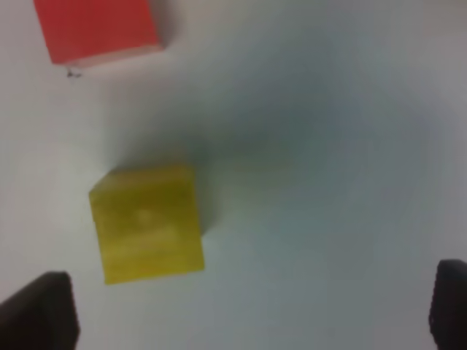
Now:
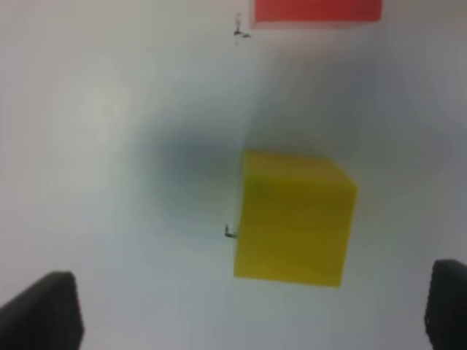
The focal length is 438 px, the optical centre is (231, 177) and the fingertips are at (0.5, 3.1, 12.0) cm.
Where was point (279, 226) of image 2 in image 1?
[134, 232]
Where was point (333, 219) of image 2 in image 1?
[179, 213]
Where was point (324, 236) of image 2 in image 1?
[176, 229]
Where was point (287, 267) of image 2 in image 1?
[151, 265]
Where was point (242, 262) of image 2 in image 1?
[110, 270]
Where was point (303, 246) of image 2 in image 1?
[160, 243]
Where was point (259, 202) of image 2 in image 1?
[111, 215]
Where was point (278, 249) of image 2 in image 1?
[138, 251]
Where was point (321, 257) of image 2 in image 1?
[179, 248]
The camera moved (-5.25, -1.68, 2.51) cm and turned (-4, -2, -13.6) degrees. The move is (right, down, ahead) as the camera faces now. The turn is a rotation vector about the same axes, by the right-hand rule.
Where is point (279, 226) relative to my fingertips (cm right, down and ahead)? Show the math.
Same point in image 1: (134, 232)
Lens distortion: small
With the camera's turn undone = (134, 232) rotated by (4, 2, 13.6) degrees = (144, 179)
Parallax in x = 144 - 279 = -135 px
Pixels from centre = 144 - 231 = -87 px
Depth = (focal length * move right - pixels from centre * move ahead) / parallax = (438 * (-5.25) - (-87) * 2.51) / (-135) = (-2299.5 - (-218.37)) / (-135) = -2081.13 / (-135) = 15.4 cm
Right of the camera = (x - centre x) * depth / focal length = (279 - 231) * 15.4 / 438 = 1.7 cm
Down from the camera = (y - centre y) * depth / focal length = (226 - 177) * 15.4 / 438 = 1.7 cm
From the fingertips = (right, down, depth) - fingertips = (1.7, 1.7, 15.4) - (0.5, 3.1, 12.0) = (1.2, -1.4, 3.4) cm
Between the fingers? no
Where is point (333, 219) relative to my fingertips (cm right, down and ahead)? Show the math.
Same point in image 1: (179, 213)
Lens distortion: small
With the camera's turn undone = (179, 213) rotated by (4, 2, 13.6) degrees = (191, 171)
Parallax in x = 191 - 333 = -142 px
Pixels from centre = 191 - 231 = -40 px
Depth = (focal length * move right - pixels from centre * move ahead) / parallax = (438 * (-5.25) - (-40) * 2.51) / (-142) = (-2299.5 - (-100.4)) / (-142) = -2199.1 / (-142) = 15.5 cm
Right of the camera = (x - centre x) * depth / focal length = (333 - 231) * 15.5 / 438 = 3.6 cm
Down from the camera = (y - centre y) * depth / focal length = (219 - 177) * 15.5 / 438 = 1.5 cm
From the fingertips = (right, down, depth) - fingertips = (3.6, 1.5, 15.5) - (0.5, 3.1, 12.0) = (3.1, -1.6, 3.5) cm
Between the fingers? no
